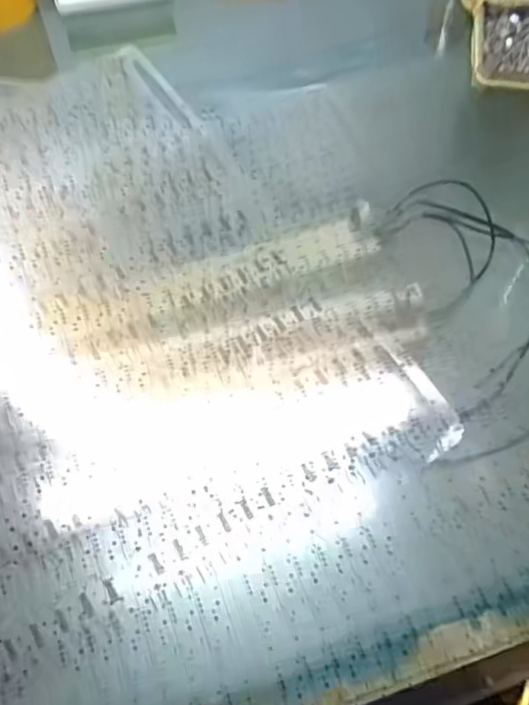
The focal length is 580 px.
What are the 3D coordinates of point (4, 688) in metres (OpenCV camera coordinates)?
(-0.113, 0.146, 0.234)

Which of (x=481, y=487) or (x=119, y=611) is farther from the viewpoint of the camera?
(x=481, y=487)

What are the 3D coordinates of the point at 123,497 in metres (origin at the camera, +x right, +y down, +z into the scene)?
(-0.071, 0.074, 0.285)

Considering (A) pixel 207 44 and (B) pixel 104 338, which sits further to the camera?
(A) pixel 207 44

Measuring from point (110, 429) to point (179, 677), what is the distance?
12.8cm

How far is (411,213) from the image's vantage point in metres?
0.606

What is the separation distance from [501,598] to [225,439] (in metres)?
0.155

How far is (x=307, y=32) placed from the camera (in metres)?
0.675

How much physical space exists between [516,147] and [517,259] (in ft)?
0.653

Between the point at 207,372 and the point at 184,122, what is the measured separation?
0.646 ft

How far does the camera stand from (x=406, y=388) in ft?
1.057

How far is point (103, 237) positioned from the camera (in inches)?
14.23

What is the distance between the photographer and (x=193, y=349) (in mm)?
336

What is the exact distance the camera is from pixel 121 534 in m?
0.275

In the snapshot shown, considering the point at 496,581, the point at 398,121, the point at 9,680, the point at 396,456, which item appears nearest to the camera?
the point at 9,680

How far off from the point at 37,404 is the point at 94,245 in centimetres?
10.8

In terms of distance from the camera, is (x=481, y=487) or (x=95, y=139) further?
(x=95, y=139)

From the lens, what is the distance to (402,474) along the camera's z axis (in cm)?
29.4

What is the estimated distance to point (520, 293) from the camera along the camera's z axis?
581 mm

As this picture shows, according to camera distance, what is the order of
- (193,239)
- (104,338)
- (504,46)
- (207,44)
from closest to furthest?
1. (104,338)
2. (193,239)
3. (504,46)
4. (207,44)

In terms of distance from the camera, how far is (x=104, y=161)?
0.381 metres

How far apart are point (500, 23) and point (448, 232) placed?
169mm

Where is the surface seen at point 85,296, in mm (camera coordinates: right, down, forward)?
(-104, -32, 340)
